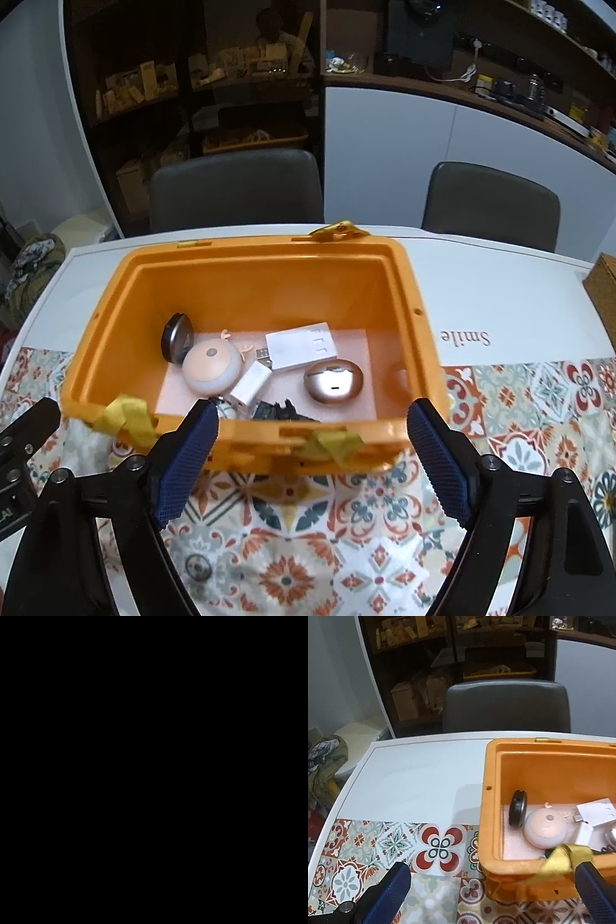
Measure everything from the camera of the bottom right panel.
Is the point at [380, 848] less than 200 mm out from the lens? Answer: No
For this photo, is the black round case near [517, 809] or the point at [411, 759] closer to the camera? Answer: The black round case near [517, 809] is in front.
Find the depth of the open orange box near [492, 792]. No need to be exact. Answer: Roughly 226 mm.
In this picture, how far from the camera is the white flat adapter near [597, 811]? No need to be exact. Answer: Maybe 302 mm.
